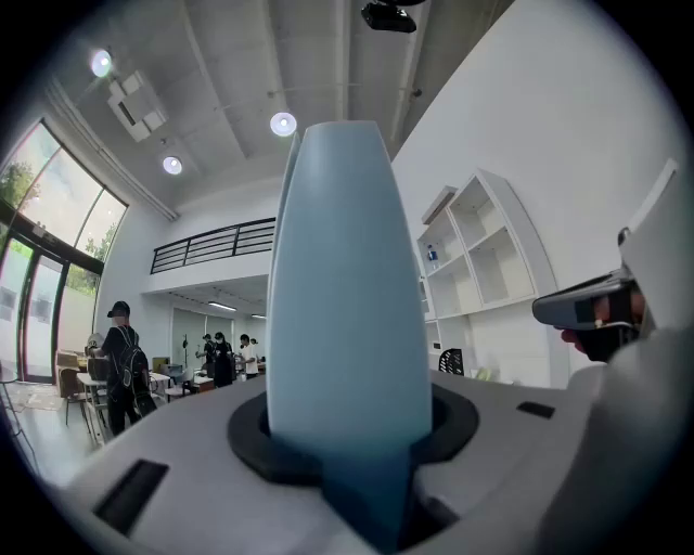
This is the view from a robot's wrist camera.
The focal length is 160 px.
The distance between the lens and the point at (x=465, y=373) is 95.5 cm.
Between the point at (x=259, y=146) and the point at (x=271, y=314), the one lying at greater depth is the point at (x=259, y=146).
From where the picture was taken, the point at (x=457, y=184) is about 103.6 cm away.
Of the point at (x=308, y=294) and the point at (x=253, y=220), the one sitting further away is the point at (x=253, y=220).
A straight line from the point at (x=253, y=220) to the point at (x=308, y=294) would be 403.0 cm long.
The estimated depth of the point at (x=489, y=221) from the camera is 78.2 cm.
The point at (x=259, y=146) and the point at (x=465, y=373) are 570.7 cm apart.
